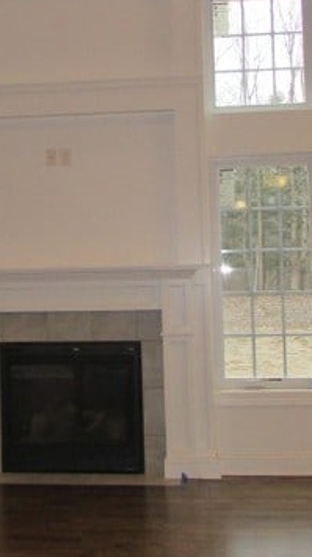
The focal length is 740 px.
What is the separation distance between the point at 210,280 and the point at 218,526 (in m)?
1.60

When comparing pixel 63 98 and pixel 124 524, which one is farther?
pixel 63 98

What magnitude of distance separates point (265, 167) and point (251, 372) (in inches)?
56.3

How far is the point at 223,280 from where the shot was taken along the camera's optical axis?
17.2 ft

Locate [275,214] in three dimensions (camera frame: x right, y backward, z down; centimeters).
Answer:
(83, -523, -46)

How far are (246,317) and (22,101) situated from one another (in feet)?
7.11

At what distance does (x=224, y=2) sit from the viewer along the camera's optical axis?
17.1 ft

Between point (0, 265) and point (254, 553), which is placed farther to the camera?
point (0, 265)

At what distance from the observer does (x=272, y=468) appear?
5108mm

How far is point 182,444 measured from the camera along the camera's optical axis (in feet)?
16.5

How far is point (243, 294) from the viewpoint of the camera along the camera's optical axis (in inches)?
207

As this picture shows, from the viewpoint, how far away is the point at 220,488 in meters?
4.85

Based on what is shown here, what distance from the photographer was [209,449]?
16.5 ft

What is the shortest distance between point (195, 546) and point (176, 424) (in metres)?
1.23

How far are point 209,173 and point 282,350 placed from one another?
1.32 meters

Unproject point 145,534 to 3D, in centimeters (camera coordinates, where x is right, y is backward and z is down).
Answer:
(-6, -404, 132)

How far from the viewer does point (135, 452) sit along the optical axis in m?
5.16

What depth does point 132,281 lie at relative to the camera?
5010mm

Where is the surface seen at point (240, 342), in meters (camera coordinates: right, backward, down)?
(0.58, -5.27, 0.43)

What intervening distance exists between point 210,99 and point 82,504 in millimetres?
2807
